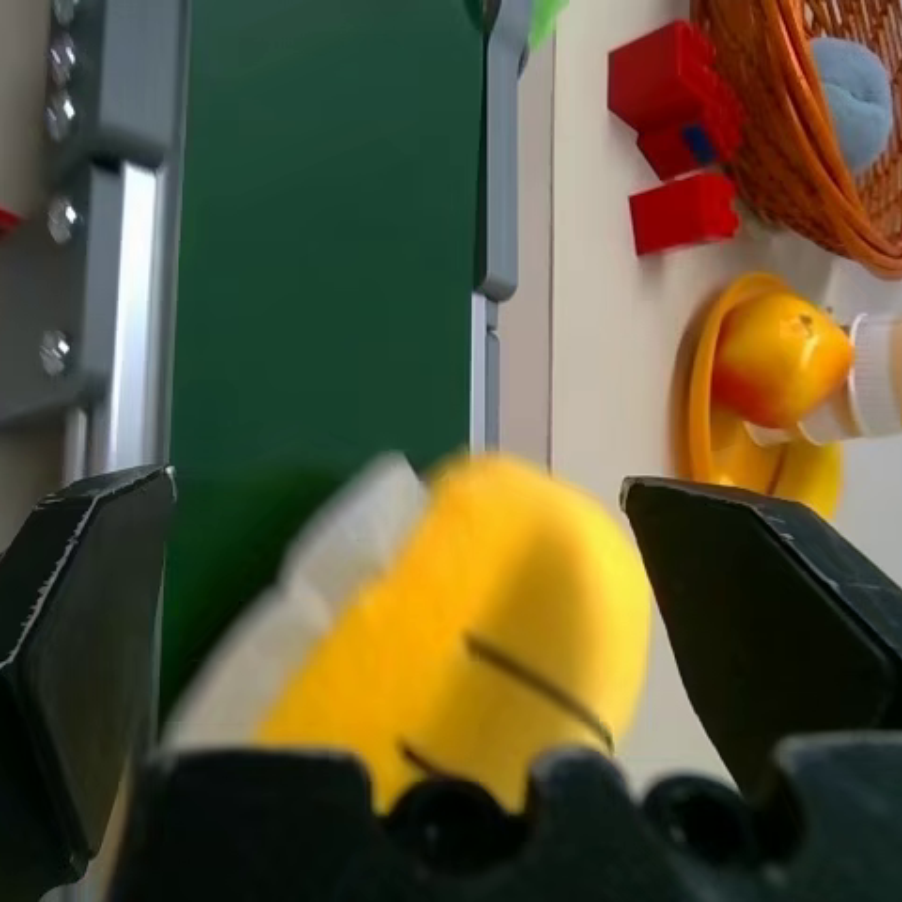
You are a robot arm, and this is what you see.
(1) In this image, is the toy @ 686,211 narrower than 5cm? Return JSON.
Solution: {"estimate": true}
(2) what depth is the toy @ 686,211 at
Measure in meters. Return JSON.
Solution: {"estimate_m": 0.342}
